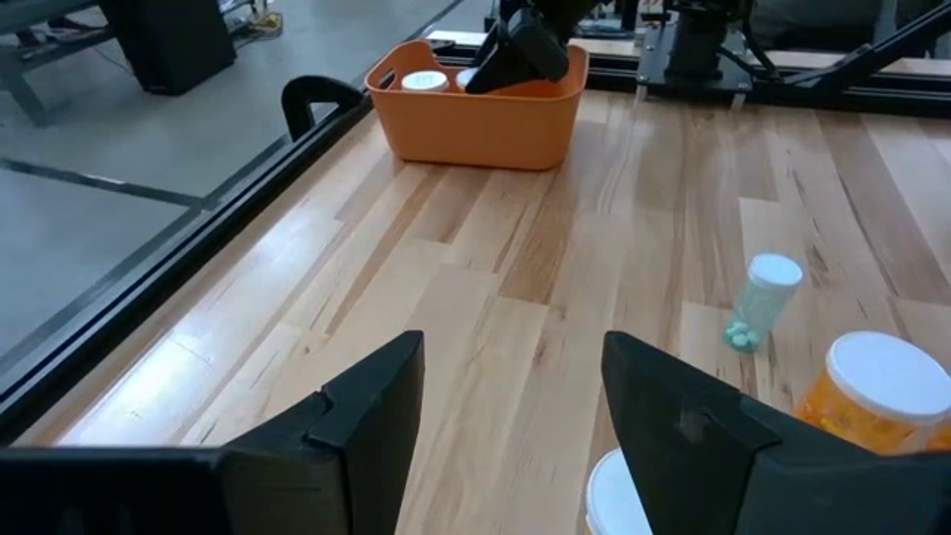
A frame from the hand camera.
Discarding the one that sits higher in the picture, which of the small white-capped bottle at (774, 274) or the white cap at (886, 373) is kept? the white cap
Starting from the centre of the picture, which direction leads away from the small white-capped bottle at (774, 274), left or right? left
